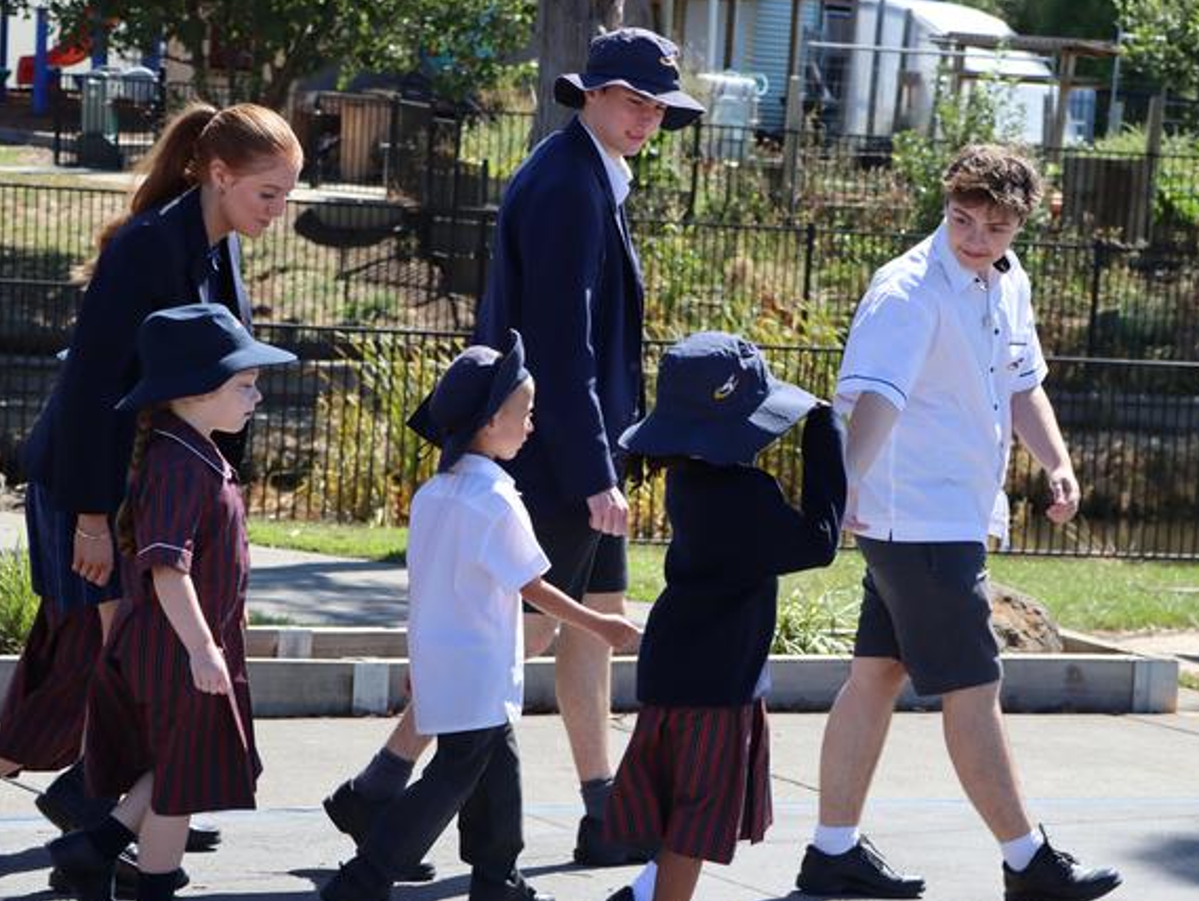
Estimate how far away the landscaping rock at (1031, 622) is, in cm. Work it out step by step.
Edges: (993, 625), (1058, 626)
True size ≈ 24.9 cm
Size in pixels = sqrt((1058 - 993)^2 + (626 - 625)^2) = 65 px
Focal length ≈ 3870 px
Distance = focal length * true size / size in pixels = 3870 * 24.9 / 65 = 1482.5 cm
